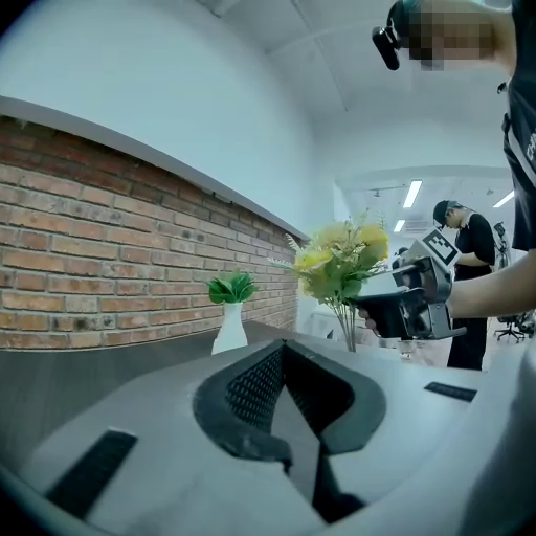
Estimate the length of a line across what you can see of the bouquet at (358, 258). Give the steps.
Physical span ≈ 12.5 cm
Edge pixels: (314, 298), (386, 234)
Span in pixels = √((386 − 314)² + (298 − 234)²) = 96 px
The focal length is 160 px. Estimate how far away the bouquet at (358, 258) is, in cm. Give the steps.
Depth = focal length × physical span ÷ span in pixels = 160 × 12.5 ÷ 96 = 20.8 cm
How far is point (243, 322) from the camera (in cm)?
87.5
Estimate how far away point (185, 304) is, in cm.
61.1
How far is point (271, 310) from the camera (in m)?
1.171
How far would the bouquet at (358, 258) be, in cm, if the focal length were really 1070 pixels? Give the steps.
Depth = focal length × physical span ÷ span in pixels = 1070 × 12.5 ÷ 96 = 139.3 cm
